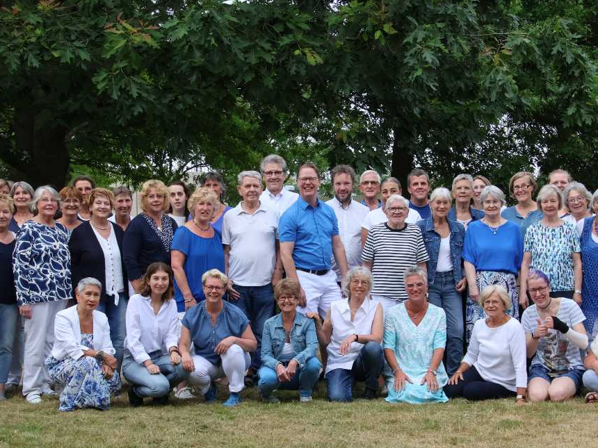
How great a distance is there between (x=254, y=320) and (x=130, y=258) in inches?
47.1

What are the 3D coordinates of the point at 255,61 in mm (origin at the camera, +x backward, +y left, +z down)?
(-11019, 497, -1866)

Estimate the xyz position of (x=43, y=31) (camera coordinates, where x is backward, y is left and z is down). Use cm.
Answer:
(-1143, 301, -227)

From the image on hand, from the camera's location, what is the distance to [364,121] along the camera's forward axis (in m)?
13.5

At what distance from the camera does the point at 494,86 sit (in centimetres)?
1184

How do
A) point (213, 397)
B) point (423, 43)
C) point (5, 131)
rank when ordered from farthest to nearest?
point (5, 131) → point (423, 43) → point (213, 397)

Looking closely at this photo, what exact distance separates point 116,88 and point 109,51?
0.42 meters

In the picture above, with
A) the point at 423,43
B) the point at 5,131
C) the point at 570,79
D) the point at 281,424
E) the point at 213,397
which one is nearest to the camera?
the point at 281,424

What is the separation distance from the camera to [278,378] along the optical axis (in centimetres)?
760

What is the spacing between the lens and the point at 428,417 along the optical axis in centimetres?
679

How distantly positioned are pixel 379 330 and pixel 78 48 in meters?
5.57

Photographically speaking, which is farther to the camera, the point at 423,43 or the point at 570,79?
the point at 570,79

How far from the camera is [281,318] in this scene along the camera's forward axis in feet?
25.6

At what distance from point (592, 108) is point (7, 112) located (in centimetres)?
1058

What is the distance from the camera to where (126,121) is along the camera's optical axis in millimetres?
12035

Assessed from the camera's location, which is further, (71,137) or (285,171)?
(71,137)

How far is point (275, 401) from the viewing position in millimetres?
7641

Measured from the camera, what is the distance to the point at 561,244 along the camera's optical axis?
796 centimetres

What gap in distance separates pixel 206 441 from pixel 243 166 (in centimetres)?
1530

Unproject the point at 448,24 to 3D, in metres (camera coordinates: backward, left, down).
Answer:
(-11.64, -1.82, -2.44)

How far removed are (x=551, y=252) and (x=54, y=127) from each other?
809 centimetres

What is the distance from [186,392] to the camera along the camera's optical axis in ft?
26.2
